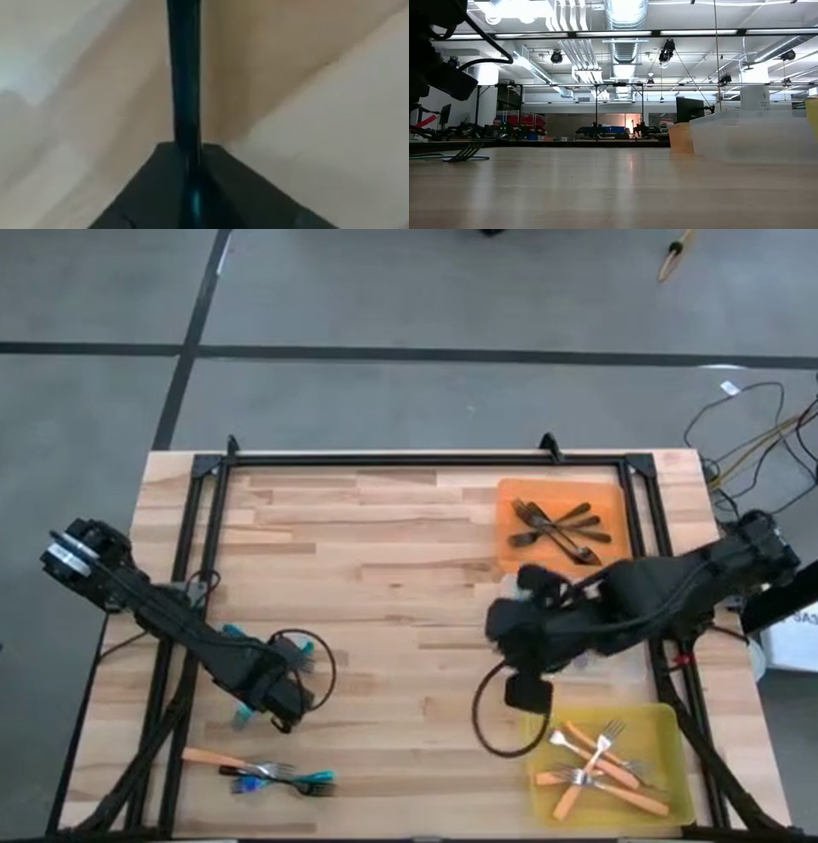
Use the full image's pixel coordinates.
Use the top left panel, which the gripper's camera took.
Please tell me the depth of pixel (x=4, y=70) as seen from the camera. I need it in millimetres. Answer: approx. 108 mm
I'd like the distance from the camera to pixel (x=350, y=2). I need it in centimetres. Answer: approx. 10.2 cm
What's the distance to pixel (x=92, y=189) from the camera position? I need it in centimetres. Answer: approx. 12.3 cm
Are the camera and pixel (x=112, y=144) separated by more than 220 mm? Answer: no
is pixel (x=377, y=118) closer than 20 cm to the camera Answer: yes
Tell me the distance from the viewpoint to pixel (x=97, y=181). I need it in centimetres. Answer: approx. 12.2 cm
